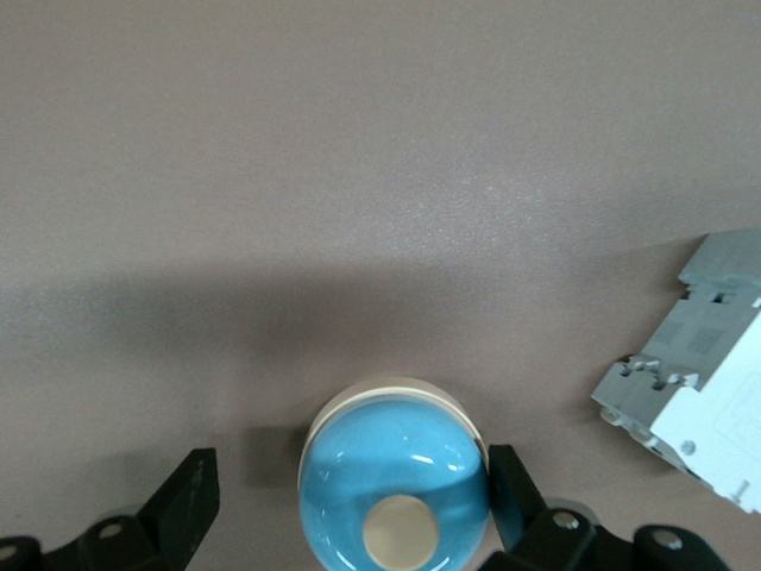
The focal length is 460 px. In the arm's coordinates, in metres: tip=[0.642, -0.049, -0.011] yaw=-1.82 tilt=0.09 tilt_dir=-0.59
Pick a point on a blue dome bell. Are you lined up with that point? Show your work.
Blue dome bell: pixel (392, 494)
Where the gripper would land: (352, 454)
Offset right in the picture ≈ 0.012 m
Offset up in the picture ≈ 0.005 m (measured in the arm's xy plane; from this camera angle, the point appears below the landing spot)
Picture right, in the arm's axes = (cos(yaw), sin(yaw)) = (cos(-1.82), sin(-1.82)) = (-0.247, -0.969)
Picture up, in the arm's axes = (-sin(yaw), cos(yaw)) = (0.969, -0.247)
Move = offset right × picture right + offset up × picture up = 0.012 × (-0.247, -0.969) + 0.005 × (0.969, -0.247) = (0.002, -0.013) m
Target = tip + move = (0.642, -0.049) + (0.002, -0.013) = (0.644, -0.062) m
Length of the move = √(0.002² + (-0.013)²) = 0.013 m
Lined up (within 0.02 m)? 0.013 < 0.02, so yes
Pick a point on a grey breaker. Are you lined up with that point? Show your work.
Grey breaker: pixel (702, 393)
Where the gripper would land: (352, 454)
Offset right in the picture ≈ 0.099 m
Offset up in the picture ≈ 0.030 m
Picture right, in the arm's axes = (cos(yaw), sin(yaw)) = (cos(-1.82), sin(-1.82)) = (-0.247, -0.969)
Picture up, in the arm's axes = (-sin(yaw), cos(yaw)) = (0.969, -0.247)
Move = offset right × picture right + offset up × picture up = 0.099 × (-0.247, -0.969) + 0.030 × (0.969, -0.247) = (0.005, -0.103) m
Target = tip + move = (0.642, -0.049) + (0.005, -0.103) = (0.647, -0.152) m
Length of the move = √(0.005² + (-0.103)²) = 0.103 m
Lined up (within 0.02 m)? 0.103 ≥ 0.02, so no
